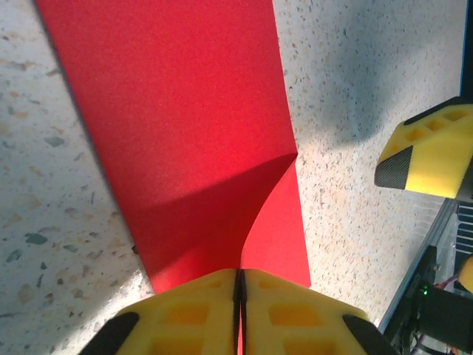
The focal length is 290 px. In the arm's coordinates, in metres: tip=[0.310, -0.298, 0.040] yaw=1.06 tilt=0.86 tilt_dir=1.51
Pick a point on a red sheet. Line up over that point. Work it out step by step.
Red sheet: pixel (176, 81)
Spot straight below the gripper: (189, 258)
Offset right in the image: about -0.005 m
Offset up in the image: about 0.066 m
Image right, in the arm's axes = (cos(yaw), sin(yaw)) = (cos(1.06), sin(1.06)) = (0.489, 0.872)
Image up, in the arm's axes = (-sin(yaw), cos(yaw)) = (-0.872, 0.489)
Move = offset right * image right + offset up * image up = -0.005 * (0.489, 0.872) + 0.066 * (-0.872, 0.489) = (-0.060, 0.028) m
New position = tip + move = (0.310, -0.298) + (-0.060, 0.028) = (0.250, -0.270) m
Length of the move = sqrt((-0.060)^2 + 0.028^2) = 0.066 m
Lined up before the move (within 0.02 m)? 0.066 >= 0.02, so no
